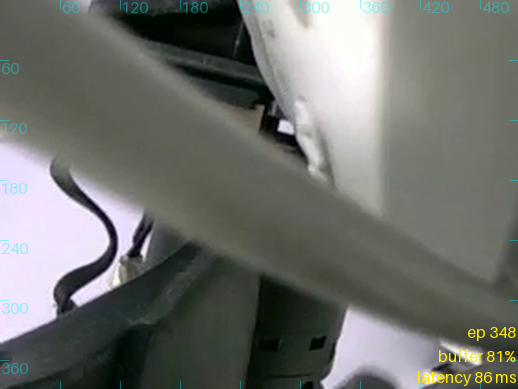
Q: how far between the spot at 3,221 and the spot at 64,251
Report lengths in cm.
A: ~5.6 cm
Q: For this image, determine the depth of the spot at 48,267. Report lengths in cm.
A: ~68.1 cm
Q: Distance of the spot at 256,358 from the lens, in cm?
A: ~18.6 cm
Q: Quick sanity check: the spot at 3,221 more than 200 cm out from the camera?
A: no
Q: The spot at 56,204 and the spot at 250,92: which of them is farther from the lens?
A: the spot at 56,204
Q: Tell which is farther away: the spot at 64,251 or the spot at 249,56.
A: the spot at 64,251
